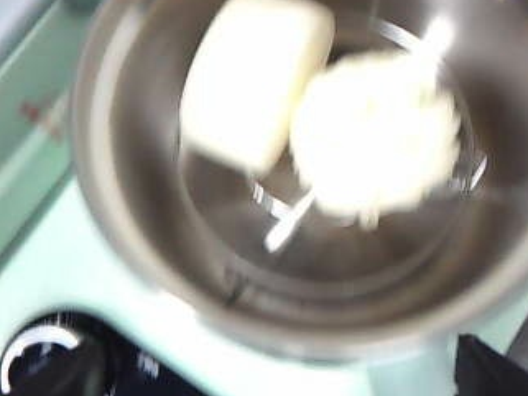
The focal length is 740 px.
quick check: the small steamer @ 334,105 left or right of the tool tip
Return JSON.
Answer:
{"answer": "right"}
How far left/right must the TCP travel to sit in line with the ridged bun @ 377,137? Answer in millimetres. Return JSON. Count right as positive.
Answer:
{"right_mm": 31}
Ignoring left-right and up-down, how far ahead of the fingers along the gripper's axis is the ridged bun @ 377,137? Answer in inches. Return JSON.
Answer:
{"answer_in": 4.4}
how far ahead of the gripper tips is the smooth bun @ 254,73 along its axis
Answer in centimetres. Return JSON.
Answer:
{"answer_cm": 12.8}
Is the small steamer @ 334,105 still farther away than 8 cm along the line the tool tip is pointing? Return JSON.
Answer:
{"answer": true}
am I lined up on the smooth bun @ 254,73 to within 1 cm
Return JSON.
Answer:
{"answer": false}
